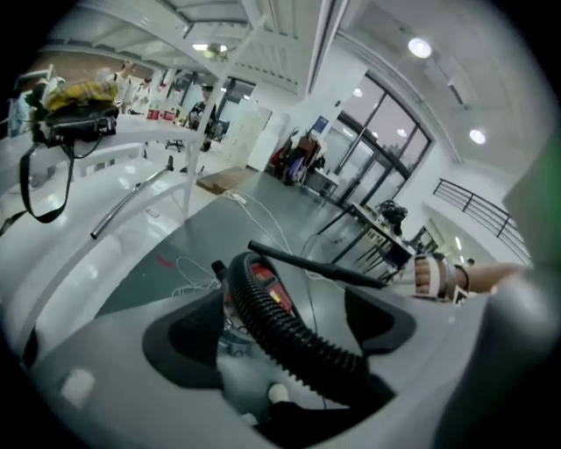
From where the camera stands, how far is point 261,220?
1.647 meters

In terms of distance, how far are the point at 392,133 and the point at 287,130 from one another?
363.5 centimetres

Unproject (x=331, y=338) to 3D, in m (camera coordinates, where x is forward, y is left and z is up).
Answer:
(0.831, -0.374, -0.902)

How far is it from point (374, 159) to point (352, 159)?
0.848 m

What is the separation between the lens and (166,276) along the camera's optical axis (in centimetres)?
62.0

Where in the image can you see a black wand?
(315, 268)

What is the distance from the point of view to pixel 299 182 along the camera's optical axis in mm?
4094

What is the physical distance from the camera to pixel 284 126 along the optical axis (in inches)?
122.74

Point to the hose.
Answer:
[262, 307]

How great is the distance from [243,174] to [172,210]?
2.120 metres

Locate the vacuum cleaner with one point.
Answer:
[272, 290]

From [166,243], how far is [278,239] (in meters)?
1.081

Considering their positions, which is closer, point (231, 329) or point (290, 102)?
point (231, 329)

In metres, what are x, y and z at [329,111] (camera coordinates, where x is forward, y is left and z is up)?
(3.028, -1.282, 3.290)

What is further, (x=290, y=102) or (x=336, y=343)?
(x=290, y=102)

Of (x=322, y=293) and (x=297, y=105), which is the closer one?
(x=322, y=293)

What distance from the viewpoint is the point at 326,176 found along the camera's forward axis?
326.2 cm

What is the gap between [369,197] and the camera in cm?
445.1

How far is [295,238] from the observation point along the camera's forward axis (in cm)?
171.2

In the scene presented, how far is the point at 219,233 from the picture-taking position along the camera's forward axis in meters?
1.129
